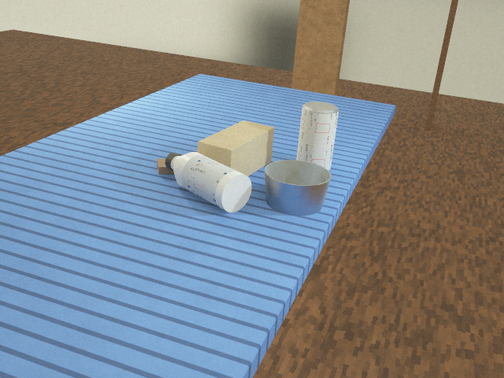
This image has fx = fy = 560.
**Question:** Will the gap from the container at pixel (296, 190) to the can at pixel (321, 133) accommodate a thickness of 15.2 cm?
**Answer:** no

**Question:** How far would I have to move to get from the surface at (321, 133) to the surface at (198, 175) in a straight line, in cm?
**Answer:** 25.7 cm

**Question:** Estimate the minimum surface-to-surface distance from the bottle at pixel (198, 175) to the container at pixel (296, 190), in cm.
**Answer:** 2.5 cm

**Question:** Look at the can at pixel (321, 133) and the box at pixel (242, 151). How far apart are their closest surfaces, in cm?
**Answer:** 4.8 cm

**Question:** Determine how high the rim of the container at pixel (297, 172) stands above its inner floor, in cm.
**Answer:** 4.8 cm

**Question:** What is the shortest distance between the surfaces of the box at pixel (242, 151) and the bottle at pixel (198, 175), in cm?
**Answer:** 0.4 cm

